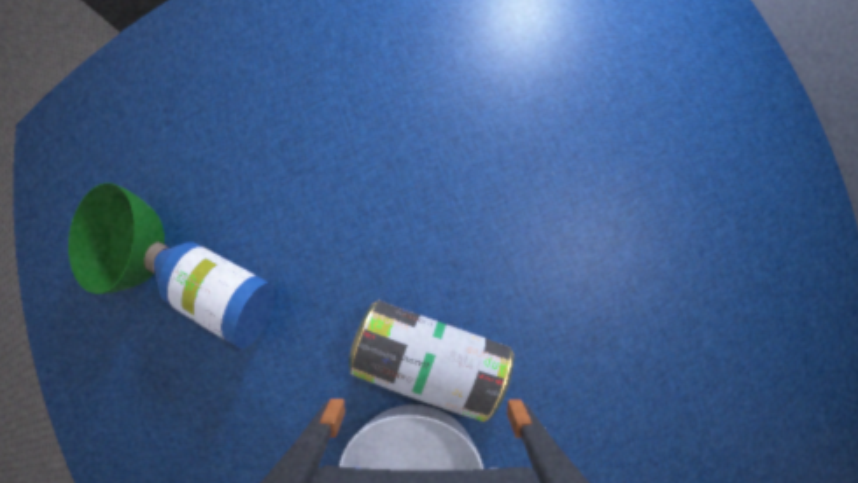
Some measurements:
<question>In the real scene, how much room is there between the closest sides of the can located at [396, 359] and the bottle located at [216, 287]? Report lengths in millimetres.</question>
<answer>95</answer>
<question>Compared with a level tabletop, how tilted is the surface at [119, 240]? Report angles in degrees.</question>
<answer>2</answer>
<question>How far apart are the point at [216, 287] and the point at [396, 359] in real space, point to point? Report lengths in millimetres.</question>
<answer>163</answer>
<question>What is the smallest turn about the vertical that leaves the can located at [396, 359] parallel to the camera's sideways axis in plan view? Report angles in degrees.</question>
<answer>20</answer>
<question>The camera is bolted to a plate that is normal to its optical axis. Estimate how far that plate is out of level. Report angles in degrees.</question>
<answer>8</answer>
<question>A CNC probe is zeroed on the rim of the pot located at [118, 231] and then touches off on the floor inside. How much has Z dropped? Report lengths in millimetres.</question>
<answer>60</answer>
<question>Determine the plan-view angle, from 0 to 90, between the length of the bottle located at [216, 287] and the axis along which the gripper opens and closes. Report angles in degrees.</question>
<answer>23</answer>
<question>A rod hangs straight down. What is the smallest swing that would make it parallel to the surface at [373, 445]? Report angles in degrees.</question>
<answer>90</answer>
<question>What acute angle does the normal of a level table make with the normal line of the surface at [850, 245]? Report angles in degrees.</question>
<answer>0</answer>
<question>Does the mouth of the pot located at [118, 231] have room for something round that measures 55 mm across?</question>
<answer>Yes</answer>
